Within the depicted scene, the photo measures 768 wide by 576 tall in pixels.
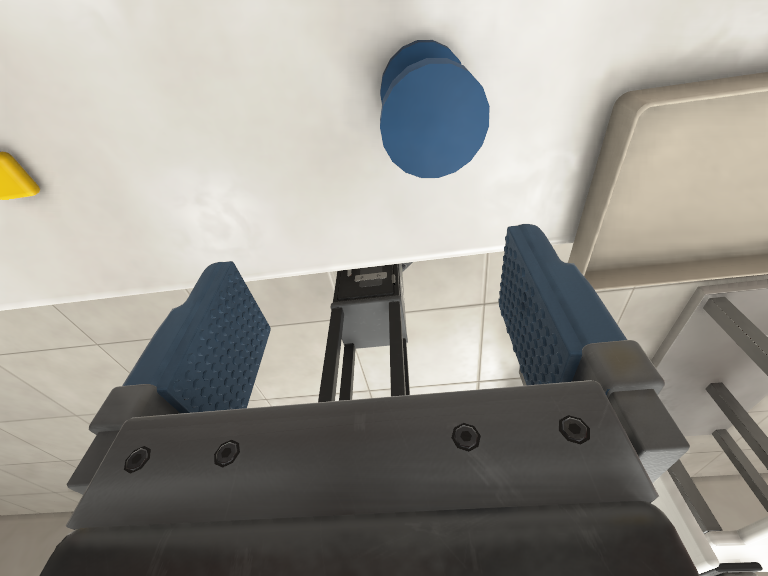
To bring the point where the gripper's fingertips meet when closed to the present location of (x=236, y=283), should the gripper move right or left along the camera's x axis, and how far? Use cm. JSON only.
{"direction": "left", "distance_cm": 4.8}

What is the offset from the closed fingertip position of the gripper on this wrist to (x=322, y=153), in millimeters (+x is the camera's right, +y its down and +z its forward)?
(-42, -100, 129)

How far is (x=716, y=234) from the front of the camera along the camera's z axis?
0.308 m

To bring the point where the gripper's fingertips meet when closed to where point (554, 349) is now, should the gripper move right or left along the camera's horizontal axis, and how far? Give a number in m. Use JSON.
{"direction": "right", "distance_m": 0.046}

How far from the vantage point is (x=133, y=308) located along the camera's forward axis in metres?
1.470

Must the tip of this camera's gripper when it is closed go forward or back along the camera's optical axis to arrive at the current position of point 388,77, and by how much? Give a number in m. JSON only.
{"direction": "forward", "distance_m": 0.086}

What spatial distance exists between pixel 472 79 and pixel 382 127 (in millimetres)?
48

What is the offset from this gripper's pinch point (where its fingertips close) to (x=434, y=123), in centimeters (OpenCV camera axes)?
(2.9, -8.0, 4.1)

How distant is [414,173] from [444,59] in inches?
2.15

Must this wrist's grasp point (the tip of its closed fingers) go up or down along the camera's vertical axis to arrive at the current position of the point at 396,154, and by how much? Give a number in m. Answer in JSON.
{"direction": "up", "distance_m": 0.070}

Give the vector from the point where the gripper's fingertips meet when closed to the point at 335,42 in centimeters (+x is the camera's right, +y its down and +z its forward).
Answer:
(-2.6, -15.0, 8.2)

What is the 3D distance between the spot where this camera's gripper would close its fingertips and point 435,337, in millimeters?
1519

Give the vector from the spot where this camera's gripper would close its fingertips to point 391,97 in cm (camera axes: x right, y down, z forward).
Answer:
(0.8, -9.1, 3.6)

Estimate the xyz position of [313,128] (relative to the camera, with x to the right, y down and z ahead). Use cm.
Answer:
(-5.1, -11.4, 24.8)

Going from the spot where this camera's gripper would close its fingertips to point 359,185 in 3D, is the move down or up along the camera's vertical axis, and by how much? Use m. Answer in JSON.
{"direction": "up", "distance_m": 0.081}

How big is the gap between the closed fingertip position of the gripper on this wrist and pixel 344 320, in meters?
0.726

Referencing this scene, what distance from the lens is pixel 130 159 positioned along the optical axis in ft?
0.860

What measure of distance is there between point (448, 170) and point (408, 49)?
82mm

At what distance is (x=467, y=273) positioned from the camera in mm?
1349

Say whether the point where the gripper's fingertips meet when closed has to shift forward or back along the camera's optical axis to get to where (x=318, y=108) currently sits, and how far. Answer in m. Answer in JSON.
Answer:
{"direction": "forward", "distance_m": 0.108}
